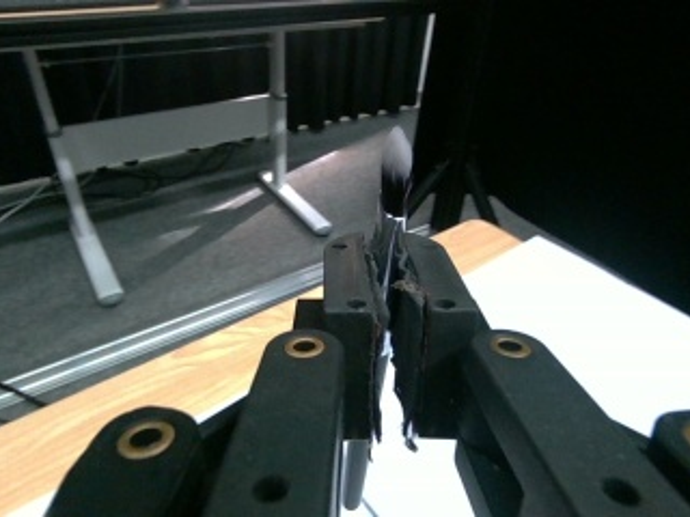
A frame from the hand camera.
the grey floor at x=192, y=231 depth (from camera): 1.69 m
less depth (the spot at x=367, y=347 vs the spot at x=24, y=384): the spot at x=367, y=347
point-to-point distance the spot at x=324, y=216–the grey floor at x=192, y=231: 0.50 m
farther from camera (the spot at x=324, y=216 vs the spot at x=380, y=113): the spot at x=380, y=113
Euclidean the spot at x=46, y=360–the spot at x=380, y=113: 2.15 m
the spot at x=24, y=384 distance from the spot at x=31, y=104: 1.14 m
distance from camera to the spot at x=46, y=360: 1.20 m
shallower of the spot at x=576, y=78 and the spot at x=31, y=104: the spot at x=576, y=78
